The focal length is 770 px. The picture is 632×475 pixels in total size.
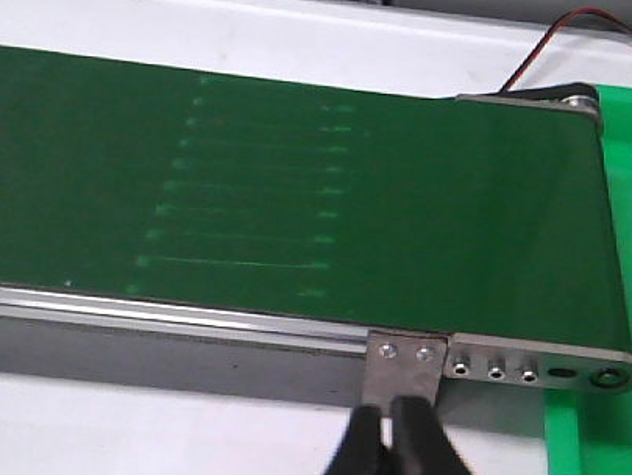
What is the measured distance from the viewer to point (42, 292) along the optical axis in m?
0.32

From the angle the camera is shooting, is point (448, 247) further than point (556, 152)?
No

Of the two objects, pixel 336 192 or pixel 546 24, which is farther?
pixel 546 24

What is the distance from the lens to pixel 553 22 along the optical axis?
56.6cm

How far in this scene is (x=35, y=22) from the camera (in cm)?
54.8

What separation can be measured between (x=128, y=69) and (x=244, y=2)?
192 millimetres

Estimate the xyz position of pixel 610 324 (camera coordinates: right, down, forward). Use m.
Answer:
(0.122, 0.036, 0.309)

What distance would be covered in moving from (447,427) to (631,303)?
12.6 cm

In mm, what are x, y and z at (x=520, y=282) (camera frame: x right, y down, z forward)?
(88, 19, 324)

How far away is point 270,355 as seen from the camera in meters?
0.33

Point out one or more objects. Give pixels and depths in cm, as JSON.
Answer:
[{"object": "green belt", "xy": [250, 208], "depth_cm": 34.9}]

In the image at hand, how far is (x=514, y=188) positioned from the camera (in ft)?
1.18

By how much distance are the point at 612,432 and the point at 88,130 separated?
0.933 ft

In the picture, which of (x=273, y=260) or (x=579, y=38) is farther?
(x=579, y=38)

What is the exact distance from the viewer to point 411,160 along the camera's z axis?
370 millimetres

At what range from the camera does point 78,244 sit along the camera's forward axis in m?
0.33

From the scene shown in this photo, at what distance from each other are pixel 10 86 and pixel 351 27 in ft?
0.82

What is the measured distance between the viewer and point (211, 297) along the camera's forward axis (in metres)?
0.32
